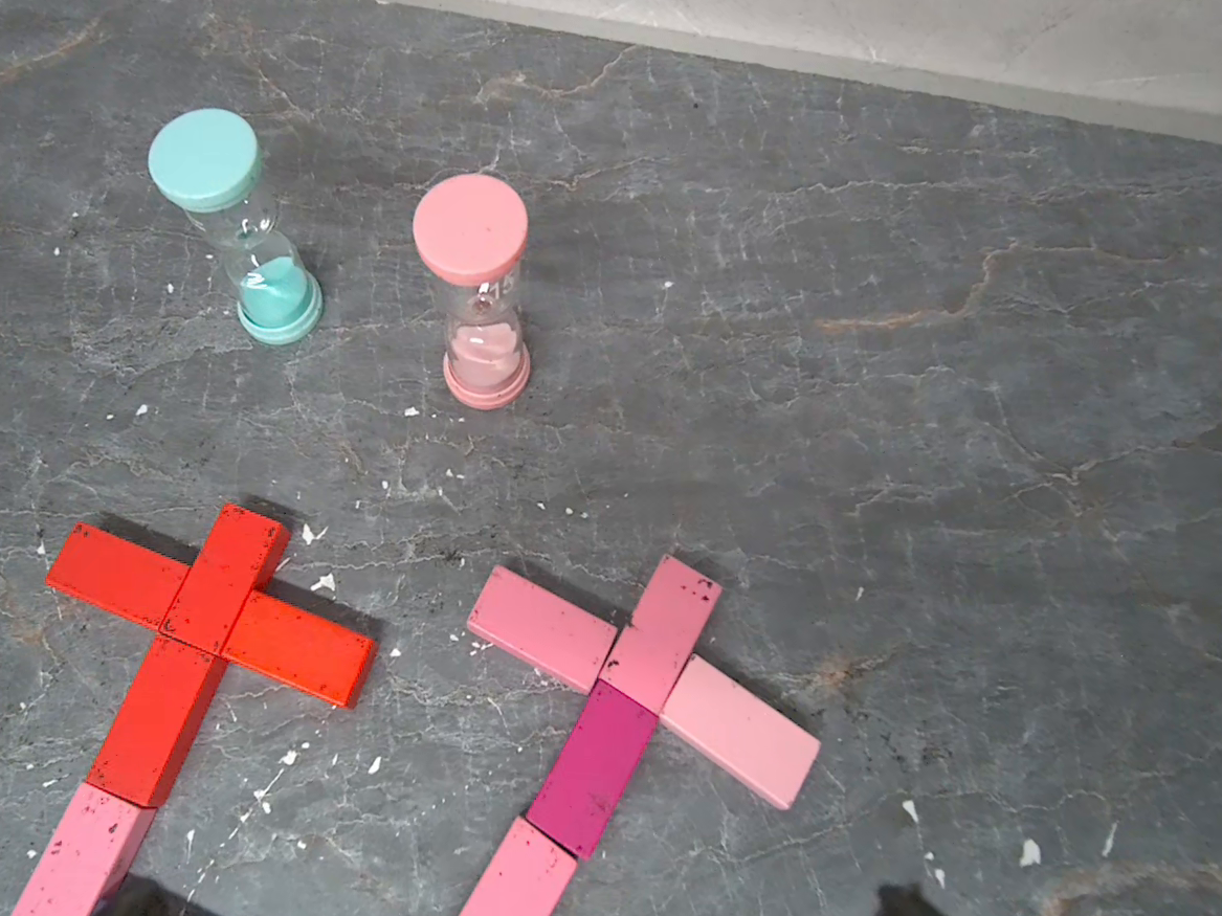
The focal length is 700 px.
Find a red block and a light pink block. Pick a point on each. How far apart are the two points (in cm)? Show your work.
Red block: pixel (152, 735), depth ≈ 29.0 cm
Light pink block: pixel (731, 727), depth ≈ 28.7 cm
Gap in the image plane ≈ 23.7 cm
Depth gap = 29.0 - 28.7 = 0.3 cm
Distance = √(gap in the image plane² + depth gap²) = √(23.7² + 0.3²) = 23.7 cm
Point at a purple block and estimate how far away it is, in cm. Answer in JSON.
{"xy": [578, 800], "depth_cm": 28.0}
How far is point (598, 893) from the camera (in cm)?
28.0
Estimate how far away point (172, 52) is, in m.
0.44
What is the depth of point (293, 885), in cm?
28.4
